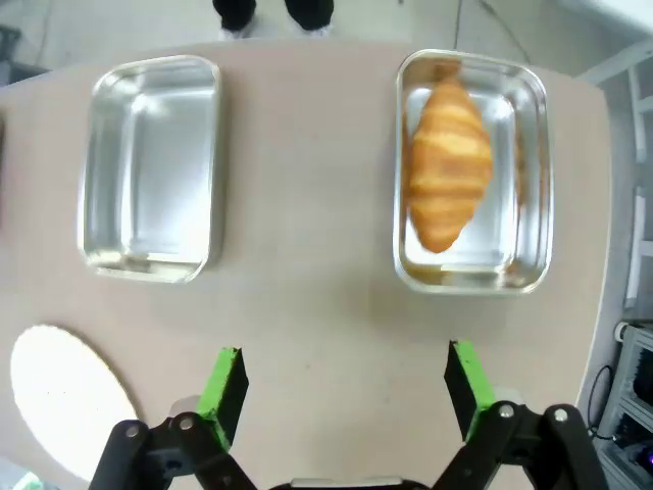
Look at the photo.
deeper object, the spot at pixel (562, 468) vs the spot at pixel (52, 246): the spot at pixel (52, 246)
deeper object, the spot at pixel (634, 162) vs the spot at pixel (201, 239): the spot at pixel (634, 162)
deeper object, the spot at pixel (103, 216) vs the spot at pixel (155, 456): the spot at pixel (103, 216)
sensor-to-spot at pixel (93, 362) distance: 32.7 cm
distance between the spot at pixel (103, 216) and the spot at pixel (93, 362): 16.1 cm
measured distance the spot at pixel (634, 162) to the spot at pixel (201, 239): 163.7 cm
